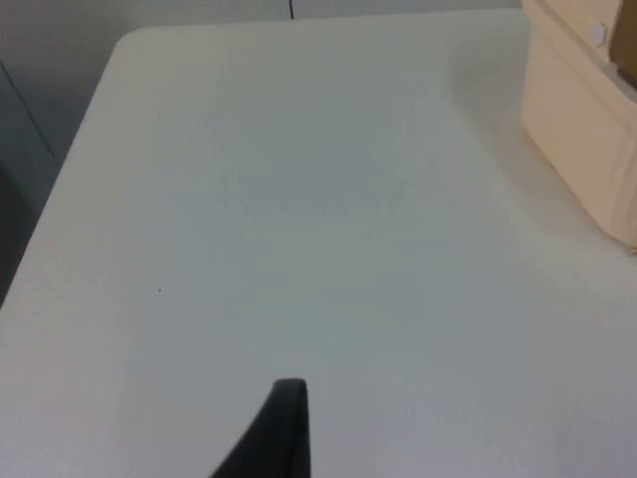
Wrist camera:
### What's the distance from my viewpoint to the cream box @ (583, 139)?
482 millimeters

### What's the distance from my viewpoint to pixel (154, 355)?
441 millimeters

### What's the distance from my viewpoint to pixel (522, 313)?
446 millimeters

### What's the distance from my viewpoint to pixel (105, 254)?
512 millimeters

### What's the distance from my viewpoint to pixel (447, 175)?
550 millimeters

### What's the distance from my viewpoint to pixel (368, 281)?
474 millimeters

